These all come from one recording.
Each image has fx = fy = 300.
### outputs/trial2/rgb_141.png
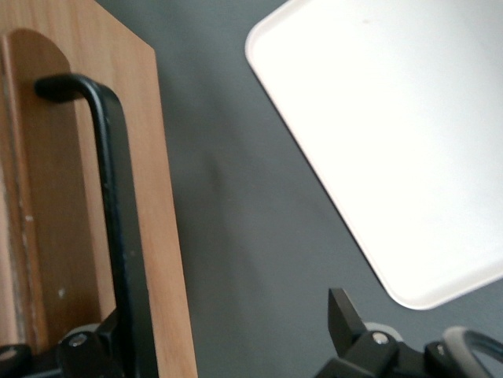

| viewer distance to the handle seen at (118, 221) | 4.6 inches |
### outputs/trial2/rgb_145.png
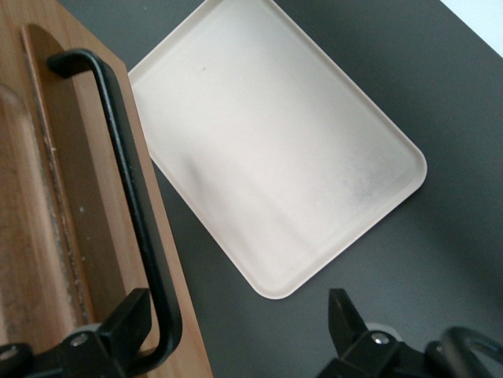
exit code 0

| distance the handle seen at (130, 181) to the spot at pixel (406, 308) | 13.6 inches |
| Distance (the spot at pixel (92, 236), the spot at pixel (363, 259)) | 12.0 inches |
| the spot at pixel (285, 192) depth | 15.3 inches |
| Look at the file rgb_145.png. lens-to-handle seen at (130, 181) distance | 6.7 inches |
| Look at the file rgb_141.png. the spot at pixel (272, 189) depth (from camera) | 14.6 inches |
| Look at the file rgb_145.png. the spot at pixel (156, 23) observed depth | 17.0 inches |
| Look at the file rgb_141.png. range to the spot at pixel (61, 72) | 5.8 inches |
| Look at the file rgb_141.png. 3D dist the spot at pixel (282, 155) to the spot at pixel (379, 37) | 6.6 inches |
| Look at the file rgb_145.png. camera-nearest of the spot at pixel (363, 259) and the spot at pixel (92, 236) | the spot at pixel (92, 236) |
